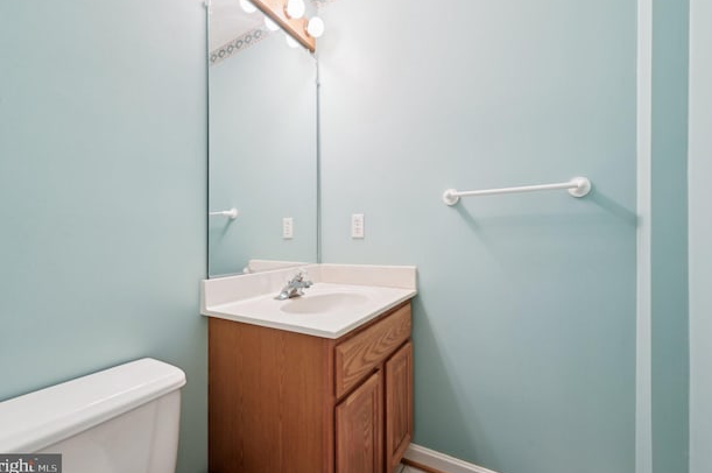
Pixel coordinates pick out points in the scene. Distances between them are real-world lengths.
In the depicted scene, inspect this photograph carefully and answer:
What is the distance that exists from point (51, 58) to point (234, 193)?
596 millimetres

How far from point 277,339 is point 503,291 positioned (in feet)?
2.95

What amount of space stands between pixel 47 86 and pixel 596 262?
171 centimetres

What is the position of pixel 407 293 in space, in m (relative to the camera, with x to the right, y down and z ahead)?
(0.23, 0.25, 1.28)

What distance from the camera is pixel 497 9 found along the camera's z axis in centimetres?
117

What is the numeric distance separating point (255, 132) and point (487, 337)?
53.0 inches

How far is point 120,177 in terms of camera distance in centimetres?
81

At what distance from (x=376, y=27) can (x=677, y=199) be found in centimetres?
137

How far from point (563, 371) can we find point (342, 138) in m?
1.41

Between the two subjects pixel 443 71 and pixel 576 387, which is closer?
pixel 576 387

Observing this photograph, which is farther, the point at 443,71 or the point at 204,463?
the point at 443,71

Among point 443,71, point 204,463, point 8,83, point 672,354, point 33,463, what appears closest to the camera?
point 33,463

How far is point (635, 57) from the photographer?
37.9 inches

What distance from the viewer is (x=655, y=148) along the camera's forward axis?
817 mm

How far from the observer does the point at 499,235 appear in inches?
46.3

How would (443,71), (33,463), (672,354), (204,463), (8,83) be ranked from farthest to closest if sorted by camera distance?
(443,71) > (204,463) > (672,354) > (8,83) > (33,463)

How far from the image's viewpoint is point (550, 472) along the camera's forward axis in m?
1.12

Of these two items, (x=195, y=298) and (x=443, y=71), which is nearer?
(x=195, y=298)

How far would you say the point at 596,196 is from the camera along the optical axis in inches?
40.4

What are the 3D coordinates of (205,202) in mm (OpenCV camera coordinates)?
(-552, -127, 1038)

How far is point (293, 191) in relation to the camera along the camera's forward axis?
4.91 ft

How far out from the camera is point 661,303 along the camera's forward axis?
82cm

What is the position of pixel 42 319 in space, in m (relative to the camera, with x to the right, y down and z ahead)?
(-0.75, 0.20, 0.68)
